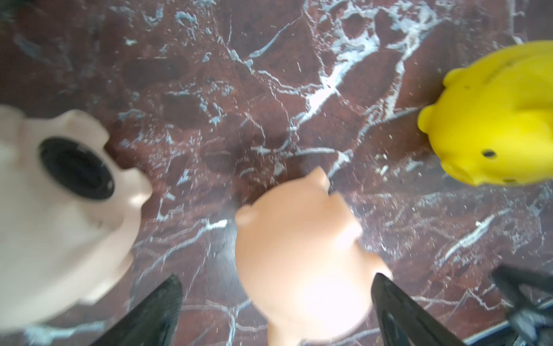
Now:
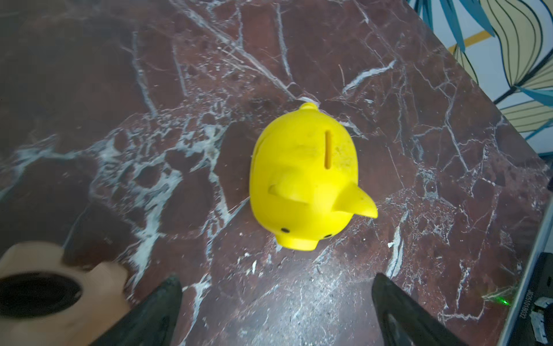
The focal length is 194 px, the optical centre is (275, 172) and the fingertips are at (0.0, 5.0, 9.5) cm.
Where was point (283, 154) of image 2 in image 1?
out of view
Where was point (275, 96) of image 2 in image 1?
[498, 17]
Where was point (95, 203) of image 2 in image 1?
[303, 21]
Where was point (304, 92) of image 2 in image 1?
[523, 33]
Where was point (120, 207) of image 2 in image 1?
[320, 41]
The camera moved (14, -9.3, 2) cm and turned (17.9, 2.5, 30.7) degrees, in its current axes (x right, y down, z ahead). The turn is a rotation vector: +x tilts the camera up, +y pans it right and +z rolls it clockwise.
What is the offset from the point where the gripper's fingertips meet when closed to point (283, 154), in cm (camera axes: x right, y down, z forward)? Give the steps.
Match in image 1: out of view, so can't triangulate
Depth ≈ 14.7 cm
Right of the camera = (x − centre x) × depth / focal length = (283 − 275) × 14.7 / 194 = 0.6 cm
Down from the camera = (y − centre y) × depth / focal length = (154 − 172) × 14.7 / 194 = -1.4 cm
From the fingertips = (right, down, depth) − fingertips = (0.6, -1.4, 14.7) − (0.0, 5.0, 9.5) = (0.6, -6.4, 5.2) cm
Between the fingers? no
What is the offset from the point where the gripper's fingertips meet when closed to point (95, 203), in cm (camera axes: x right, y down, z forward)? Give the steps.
Match in image 1: (303, 21)
Lens distortion: small
Corrected for the turn = (303, 21) rotated by (-17.9, -2.5, -30.7) degrees = (237, 107)
Parallax in x = 237 − 95 = 142 px
Pixels from centre = 237 − 275 = -38 px
Depth = (focal length × move right − pixels from centre × move ahead) / parallax = (194 × 14 − (-38) × 2) / 142 = (2716 − (-76)) / 142 = 2792 / 142 = 19.7 cm
Right of the camera = (x − centre x) × depth / focal length = (95 − 275) × 19.7 / 194 = -18.3 cm
Down from the camera = (y − centre y) × depth / focal length = (203 − 172) × 19.7 / 194 = 3.1 cm
From the fingertips = (right, down, depth) − fingertips = (-18.3, 3.1, 19.7) − (0.0, 5.0, 9.5) = (-18.3, -1.9, 10.2) cm
Between the fingers? no
